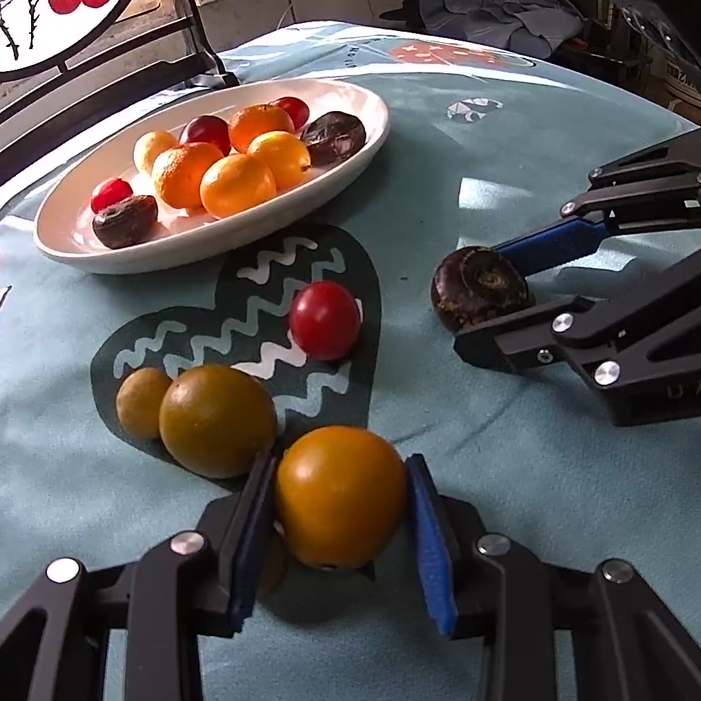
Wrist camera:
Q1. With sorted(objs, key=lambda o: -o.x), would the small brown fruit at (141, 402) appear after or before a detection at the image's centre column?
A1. after

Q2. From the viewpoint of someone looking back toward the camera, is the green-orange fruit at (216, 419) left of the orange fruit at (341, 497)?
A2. no

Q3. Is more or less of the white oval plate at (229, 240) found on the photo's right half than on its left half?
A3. less

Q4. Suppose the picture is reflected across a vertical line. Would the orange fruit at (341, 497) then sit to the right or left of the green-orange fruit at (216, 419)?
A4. left

